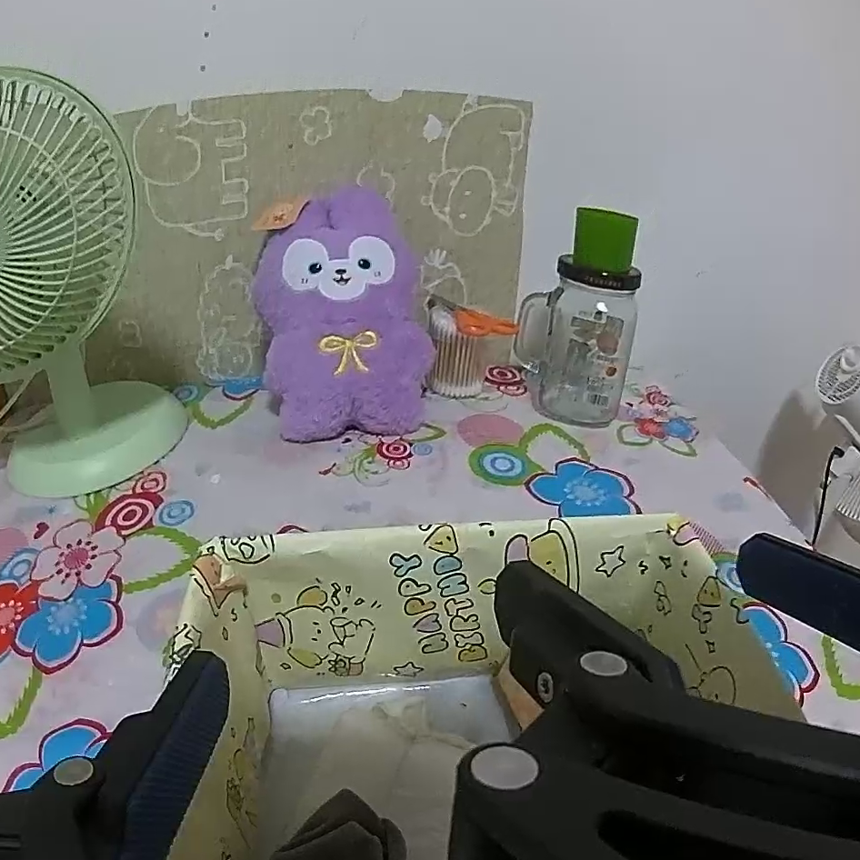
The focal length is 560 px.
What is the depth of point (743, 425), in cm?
68.4
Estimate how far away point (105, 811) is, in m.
0.07
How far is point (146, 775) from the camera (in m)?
0.07
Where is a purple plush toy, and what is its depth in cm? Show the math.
Pixel: (347, 359)
Edge pixels: (267, 326), (413, 305)
Size in the image = sqrt((413 - 267)^2 + (326 - 305)^2) = 148 px
True size ≈ 12.0 cm
Depth = focal length * true size / size in the image = 560 * 12.0 / 148 = 45.4 cm
